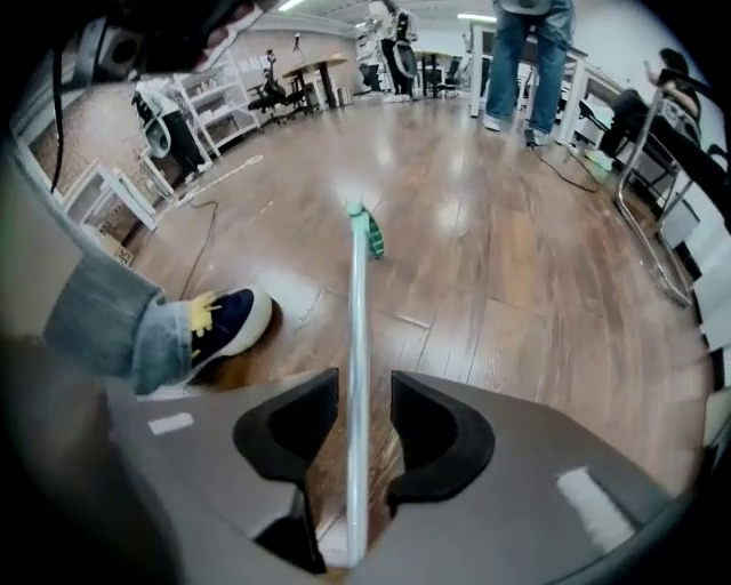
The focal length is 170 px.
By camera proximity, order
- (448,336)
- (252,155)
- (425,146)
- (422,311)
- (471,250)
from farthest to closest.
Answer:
1. (252,155)
2. (425,146)
3. (471,250)
4. (422,311)
5. (448,336)

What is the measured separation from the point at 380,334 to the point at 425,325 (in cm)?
5.5

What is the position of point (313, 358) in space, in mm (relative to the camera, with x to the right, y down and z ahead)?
(-66, 86, 198)

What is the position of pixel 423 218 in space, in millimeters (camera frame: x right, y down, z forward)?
(101, -125, 293)

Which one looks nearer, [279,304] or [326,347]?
[326,347]

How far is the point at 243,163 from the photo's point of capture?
0.73 metres

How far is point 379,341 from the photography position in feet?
0.66

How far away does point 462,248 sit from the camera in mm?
247

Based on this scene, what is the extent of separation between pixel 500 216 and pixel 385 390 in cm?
35.5

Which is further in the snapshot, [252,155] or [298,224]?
[252,155]

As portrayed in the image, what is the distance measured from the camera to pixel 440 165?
1.299 ft

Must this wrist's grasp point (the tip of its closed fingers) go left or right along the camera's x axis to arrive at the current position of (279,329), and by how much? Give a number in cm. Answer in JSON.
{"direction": "left", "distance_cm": 11.7}

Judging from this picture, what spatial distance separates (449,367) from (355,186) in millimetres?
408

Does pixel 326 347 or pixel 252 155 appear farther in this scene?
pixel 252 155

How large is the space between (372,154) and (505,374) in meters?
0.64

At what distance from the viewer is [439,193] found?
0.33 m

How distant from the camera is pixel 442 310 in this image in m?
0.21

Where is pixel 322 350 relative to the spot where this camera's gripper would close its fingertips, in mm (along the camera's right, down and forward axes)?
(-48, 23, 95)

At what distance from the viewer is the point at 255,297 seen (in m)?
0.21

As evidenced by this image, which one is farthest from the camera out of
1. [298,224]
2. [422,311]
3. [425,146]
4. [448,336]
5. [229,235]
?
[425,146]

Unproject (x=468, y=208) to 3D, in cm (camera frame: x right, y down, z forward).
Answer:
(19.8, -15.5, 29.2)

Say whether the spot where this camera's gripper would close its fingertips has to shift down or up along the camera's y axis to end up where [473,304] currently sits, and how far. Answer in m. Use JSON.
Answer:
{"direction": "up", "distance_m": 0.032}

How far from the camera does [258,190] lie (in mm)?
481

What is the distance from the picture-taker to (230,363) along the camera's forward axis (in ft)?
0.69

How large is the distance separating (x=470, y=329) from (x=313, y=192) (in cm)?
44.4

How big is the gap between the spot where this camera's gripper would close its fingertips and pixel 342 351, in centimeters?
9.7

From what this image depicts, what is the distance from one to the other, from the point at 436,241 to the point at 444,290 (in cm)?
8.9
